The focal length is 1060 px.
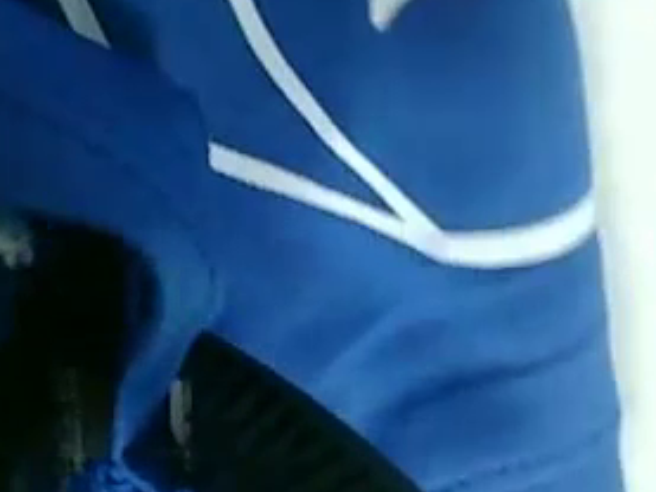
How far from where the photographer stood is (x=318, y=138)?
145 mm

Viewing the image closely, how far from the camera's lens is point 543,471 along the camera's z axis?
0.17 metres

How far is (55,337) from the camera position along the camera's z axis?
0.414 feet

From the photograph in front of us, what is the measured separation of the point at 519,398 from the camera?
166 millimetres

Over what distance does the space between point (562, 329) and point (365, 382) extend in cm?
2.9

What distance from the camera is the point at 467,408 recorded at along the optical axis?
16.6 cm

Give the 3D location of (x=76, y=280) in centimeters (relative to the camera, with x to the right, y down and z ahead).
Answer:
(-3.2, 0.5, 13.6)

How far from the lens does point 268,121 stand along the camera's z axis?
143mm

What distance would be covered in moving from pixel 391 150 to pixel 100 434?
2.12 inches

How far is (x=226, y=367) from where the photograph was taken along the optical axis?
4.99 inches

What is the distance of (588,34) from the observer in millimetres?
149

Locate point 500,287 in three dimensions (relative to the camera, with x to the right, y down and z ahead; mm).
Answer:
(24, 6, 157)

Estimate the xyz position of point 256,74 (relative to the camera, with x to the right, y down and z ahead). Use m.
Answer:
(-0.009, -0.023, 0.141)

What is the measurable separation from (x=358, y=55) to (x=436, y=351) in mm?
47

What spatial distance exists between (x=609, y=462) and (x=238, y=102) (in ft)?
0.28

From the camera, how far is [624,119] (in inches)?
6.16
